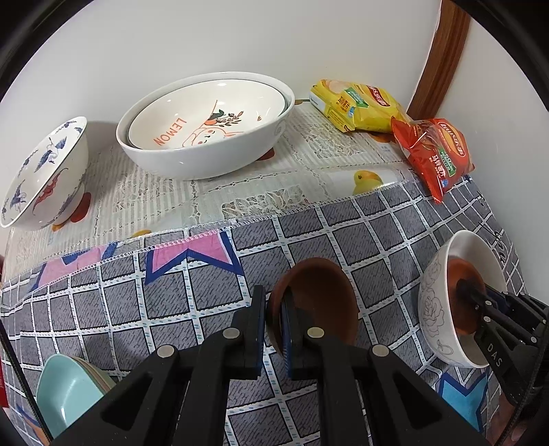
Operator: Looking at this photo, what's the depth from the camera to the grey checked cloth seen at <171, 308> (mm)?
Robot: approximately 143 mm
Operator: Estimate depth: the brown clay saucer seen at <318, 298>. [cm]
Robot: approximately 13.5 cm
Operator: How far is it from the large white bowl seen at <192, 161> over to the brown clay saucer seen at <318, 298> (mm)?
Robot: approximately 139 mm
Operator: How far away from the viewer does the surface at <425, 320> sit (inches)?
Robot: approximately 4.7 in
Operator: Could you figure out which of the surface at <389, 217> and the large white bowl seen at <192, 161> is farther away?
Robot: the surface at <389, 217>
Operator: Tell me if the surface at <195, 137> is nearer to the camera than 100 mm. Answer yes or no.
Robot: no
